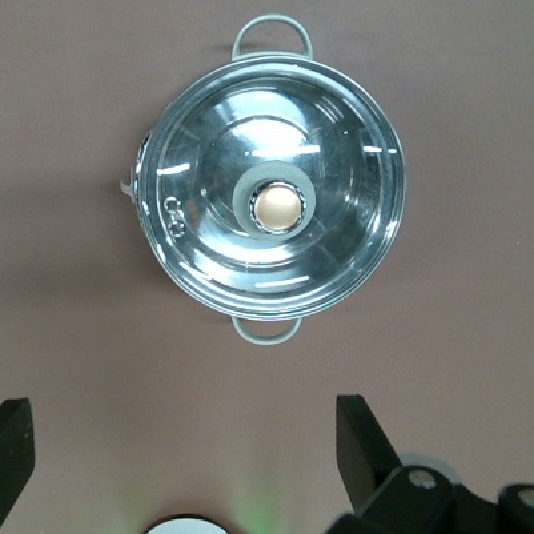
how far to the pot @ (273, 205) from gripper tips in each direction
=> right: 0.057m, up: 0.040m and forward: 0.253m
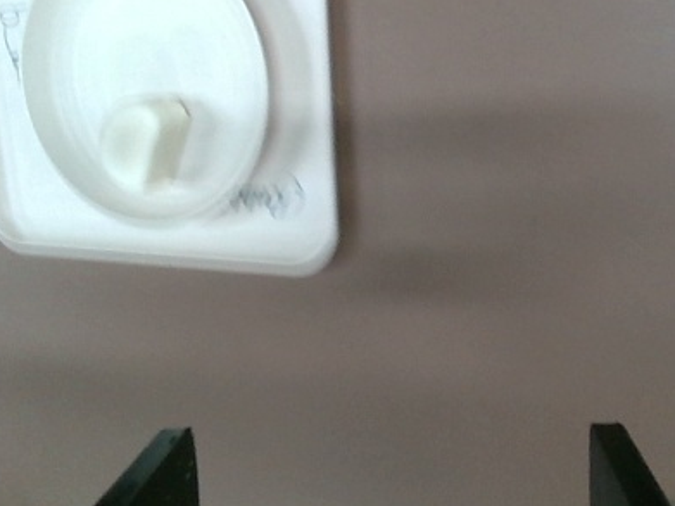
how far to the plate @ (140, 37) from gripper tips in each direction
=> left: 0.192m, up: 0.133m and forward: 0.317m
